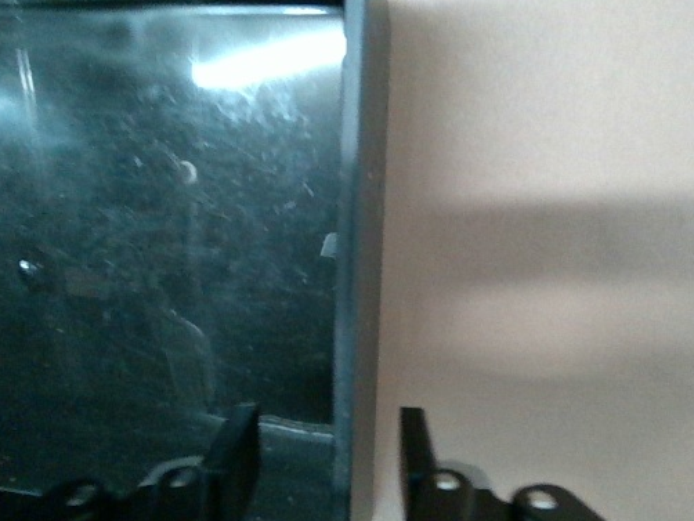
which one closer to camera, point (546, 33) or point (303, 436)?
Point (546, 33), I think.
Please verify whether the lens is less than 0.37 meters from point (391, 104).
Yes.
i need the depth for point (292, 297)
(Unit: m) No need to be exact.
The camera is 0.21 meters from point (292, 297).
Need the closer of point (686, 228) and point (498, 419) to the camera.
Point (686, 228) is nearer the lens.
